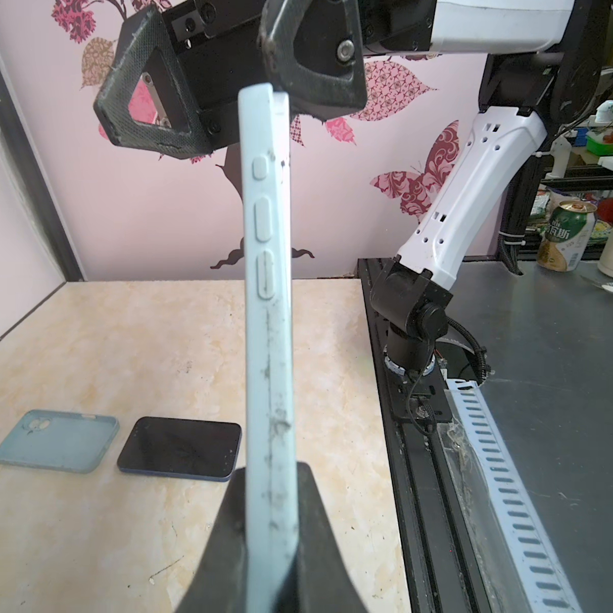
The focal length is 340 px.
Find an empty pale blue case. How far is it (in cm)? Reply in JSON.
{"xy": [57, 440], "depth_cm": 46.4}
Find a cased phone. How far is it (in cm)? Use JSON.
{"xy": [269, 317], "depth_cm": 7.6}
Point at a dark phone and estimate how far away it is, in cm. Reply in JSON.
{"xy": [180, 448], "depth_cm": 42.8}
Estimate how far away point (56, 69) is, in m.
0.675
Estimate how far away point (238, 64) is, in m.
0.175
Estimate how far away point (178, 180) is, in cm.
75.0
